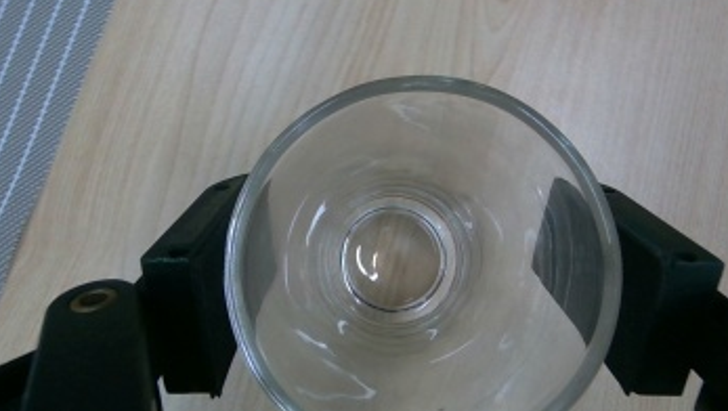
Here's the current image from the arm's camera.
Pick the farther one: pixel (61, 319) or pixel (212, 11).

pixel (212, 11)

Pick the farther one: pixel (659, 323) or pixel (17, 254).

pixel (17, 254)

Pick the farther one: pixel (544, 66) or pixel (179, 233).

pixel (544, 66)

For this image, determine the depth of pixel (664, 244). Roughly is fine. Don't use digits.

seven centimetres

